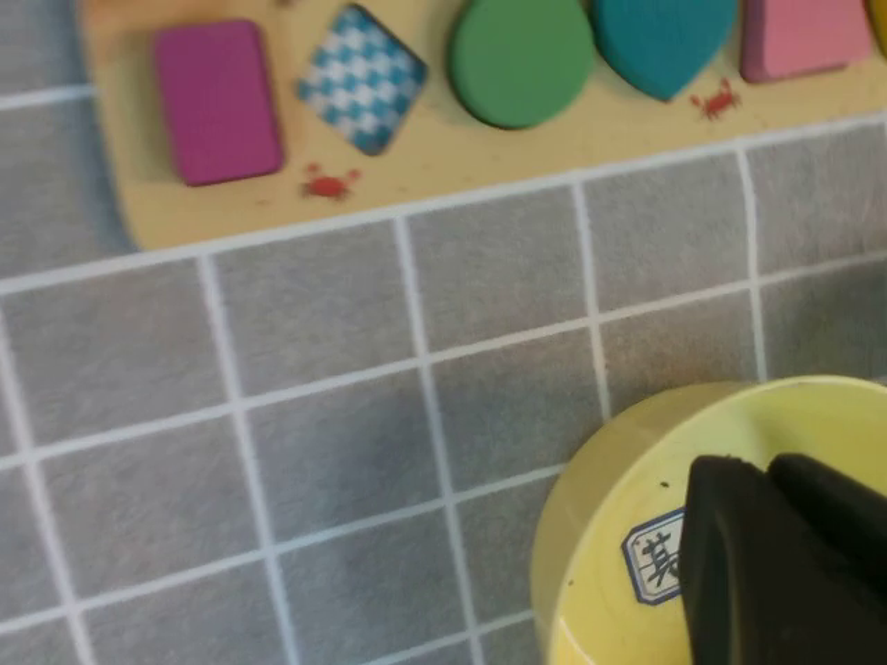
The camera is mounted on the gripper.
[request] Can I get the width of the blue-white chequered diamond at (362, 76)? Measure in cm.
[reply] 2.5 centimeters.
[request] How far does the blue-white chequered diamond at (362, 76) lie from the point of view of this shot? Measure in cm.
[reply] 19.6 centimeters.
